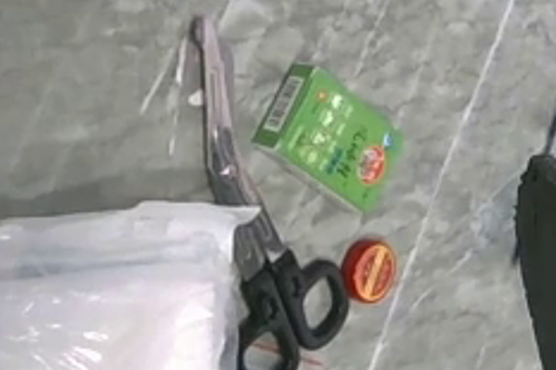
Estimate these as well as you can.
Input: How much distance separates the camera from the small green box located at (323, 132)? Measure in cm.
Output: It's roughly 34.6 cm from the lens.
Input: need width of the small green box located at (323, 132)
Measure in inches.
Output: Somewhere near 1.4 in.
